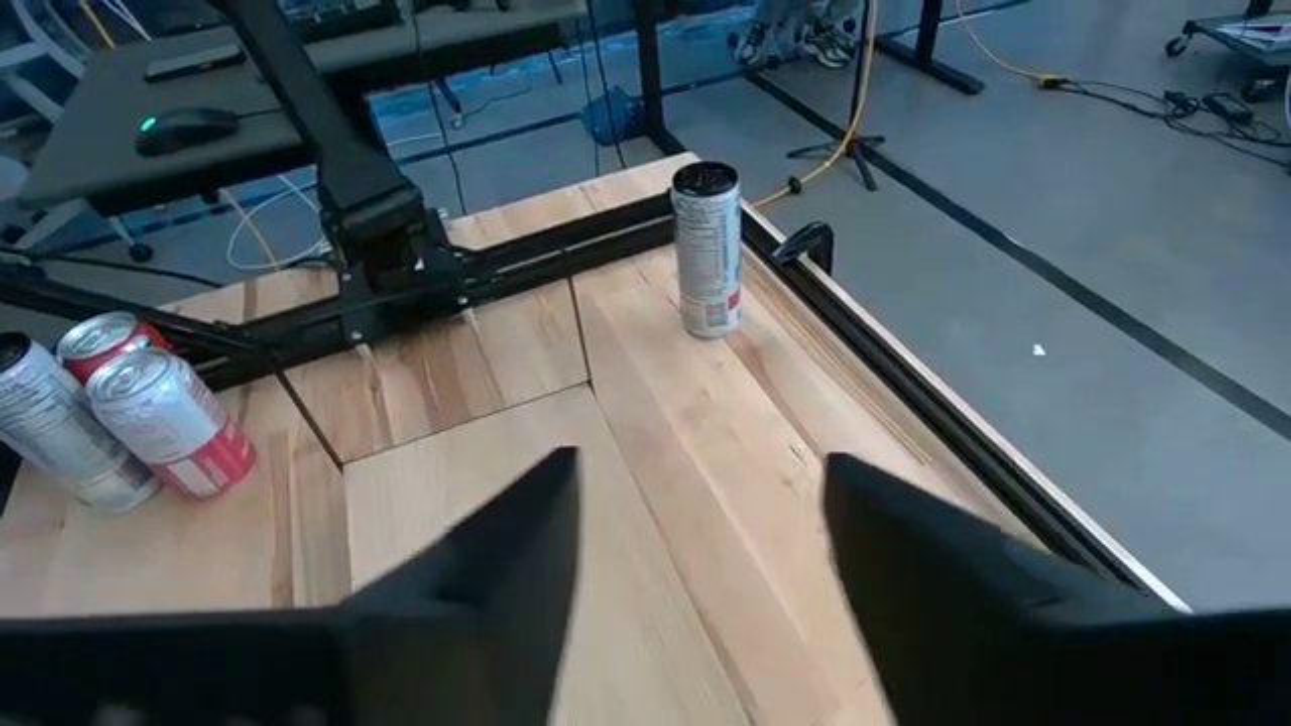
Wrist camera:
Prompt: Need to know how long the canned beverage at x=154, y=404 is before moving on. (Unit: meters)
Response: Roughly 0.127 m

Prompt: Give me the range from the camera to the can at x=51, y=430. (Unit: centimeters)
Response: Roughly 46.6 cm

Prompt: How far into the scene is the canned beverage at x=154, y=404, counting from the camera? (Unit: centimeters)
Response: Roughly 46.6 cm

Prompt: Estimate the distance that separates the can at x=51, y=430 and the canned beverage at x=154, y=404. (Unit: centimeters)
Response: Roughly 7.6 cm

